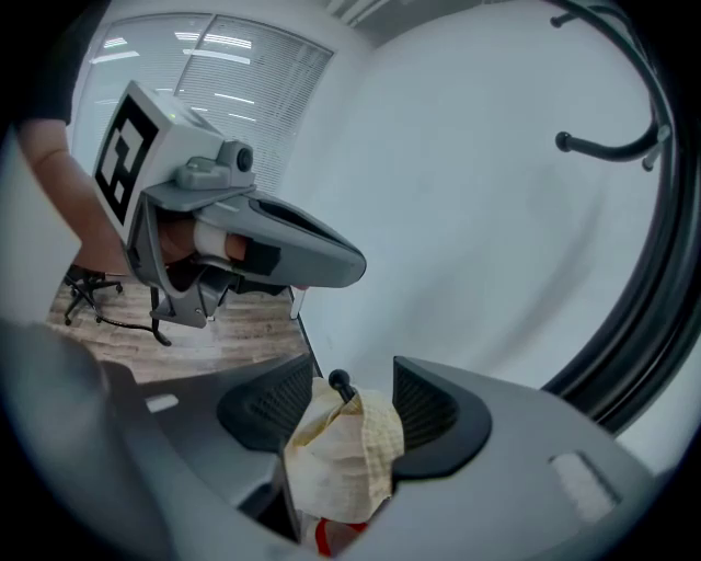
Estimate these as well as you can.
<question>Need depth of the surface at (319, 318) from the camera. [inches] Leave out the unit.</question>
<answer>45.3</answer>
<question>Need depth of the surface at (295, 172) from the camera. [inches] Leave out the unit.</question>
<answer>48.0</answer>
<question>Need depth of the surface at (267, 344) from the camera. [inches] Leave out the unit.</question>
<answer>46.8</answer>
